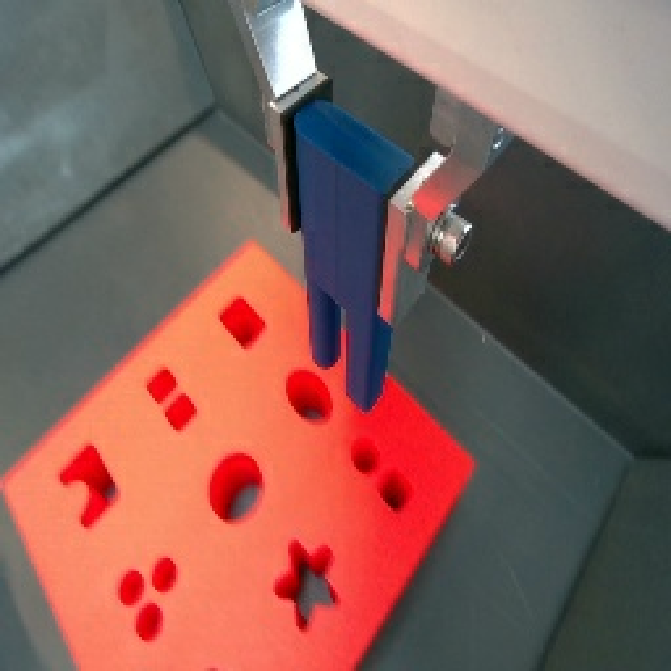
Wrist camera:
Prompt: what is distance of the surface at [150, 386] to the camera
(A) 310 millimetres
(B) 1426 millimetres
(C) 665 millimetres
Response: A

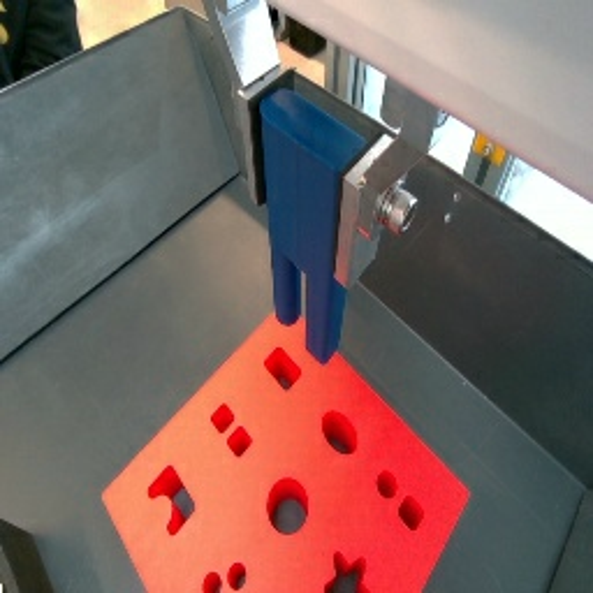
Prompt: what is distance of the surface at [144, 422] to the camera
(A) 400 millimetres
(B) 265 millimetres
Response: A

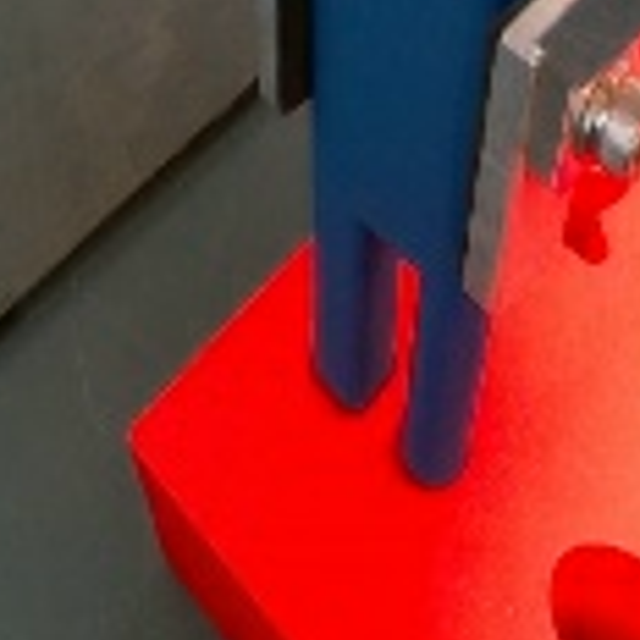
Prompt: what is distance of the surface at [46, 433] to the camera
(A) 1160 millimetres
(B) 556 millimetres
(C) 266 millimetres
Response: C

